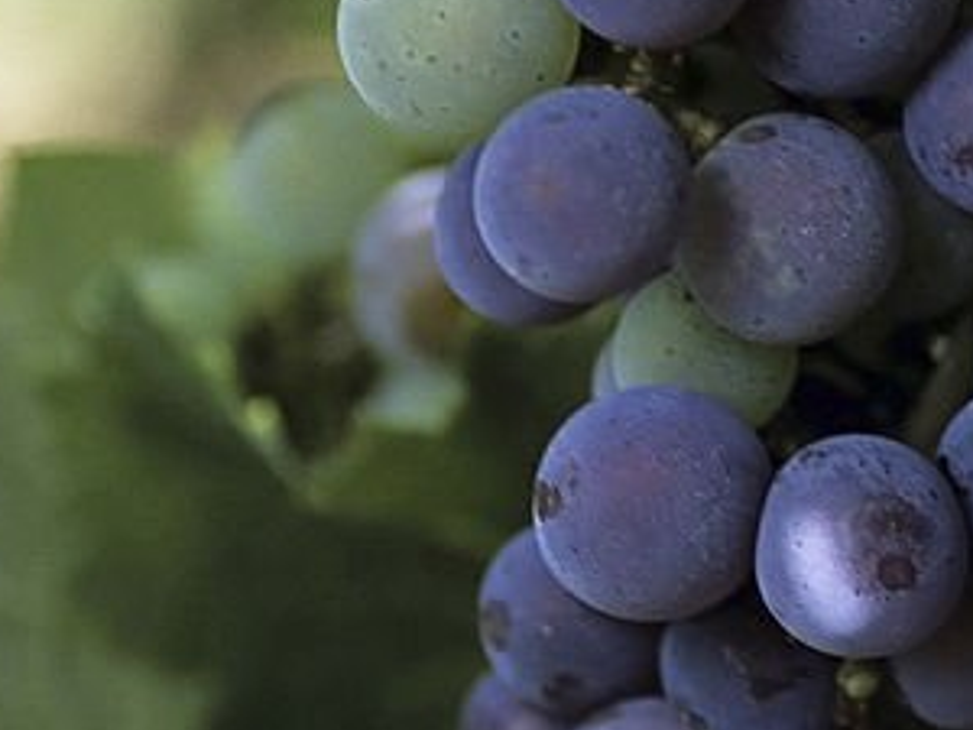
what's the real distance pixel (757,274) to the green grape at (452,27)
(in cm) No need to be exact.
2 centimetres.

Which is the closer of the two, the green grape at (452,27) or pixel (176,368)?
The green grape at (452,27).

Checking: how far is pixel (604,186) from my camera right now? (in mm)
283 millimetres.

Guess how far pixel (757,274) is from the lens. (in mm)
287 millimetres.

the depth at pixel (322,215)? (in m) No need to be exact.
0.38 metres.

